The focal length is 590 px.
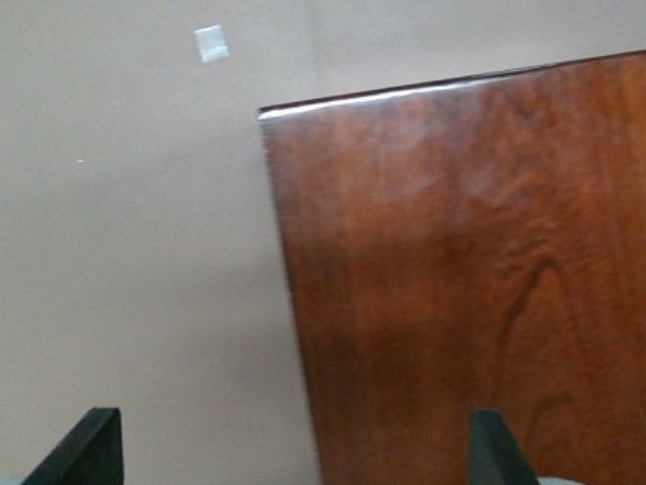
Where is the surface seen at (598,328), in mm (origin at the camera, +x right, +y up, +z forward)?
(169, -52, 360)

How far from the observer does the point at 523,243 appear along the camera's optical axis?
0.351 m

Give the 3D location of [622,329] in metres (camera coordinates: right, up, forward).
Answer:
(0.184, -0.053, 0.360)

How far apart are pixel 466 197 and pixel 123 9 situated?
14.72 inches

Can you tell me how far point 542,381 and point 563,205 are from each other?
110 mm

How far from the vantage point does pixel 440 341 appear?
36.3 centimetres

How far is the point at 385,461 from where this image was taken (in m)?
0.379

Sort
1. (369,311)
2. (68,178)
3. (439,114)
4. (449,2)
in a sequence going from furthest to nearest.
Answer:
(68,178) > (449,2) > (369,311) > (439,114)

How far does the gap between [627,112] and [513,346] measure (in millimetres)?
155

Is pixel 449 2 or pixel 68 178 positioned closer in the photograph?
pixel 449 2

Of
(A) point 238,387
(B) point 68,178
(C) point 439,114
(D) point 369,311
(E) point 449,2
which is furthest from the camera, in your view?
(A) point 238,387

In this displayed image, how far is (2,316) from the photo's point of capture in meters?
0.585

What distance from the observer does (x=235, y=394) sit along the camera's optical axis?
59.6 centimetres

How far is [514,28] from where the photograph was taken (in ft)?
1.728

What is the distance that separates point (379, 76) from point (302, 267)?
0.840 feet

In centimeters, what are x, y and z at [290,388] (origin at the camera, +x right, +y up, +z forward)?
(-3.2, -14.5, 59.5)

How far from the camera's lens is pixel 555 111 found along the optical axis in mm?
336

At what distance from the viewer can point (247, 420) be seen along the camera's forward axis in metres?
0.601

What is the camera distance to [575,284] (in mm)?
355

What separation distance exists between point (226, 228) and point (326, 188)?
0.239 meters

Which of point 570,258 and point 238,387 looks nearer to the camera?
point 570,258

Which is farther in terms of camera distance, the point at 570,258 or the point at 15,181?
the point at 15,181

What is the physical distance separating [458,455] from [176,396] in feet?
1.050
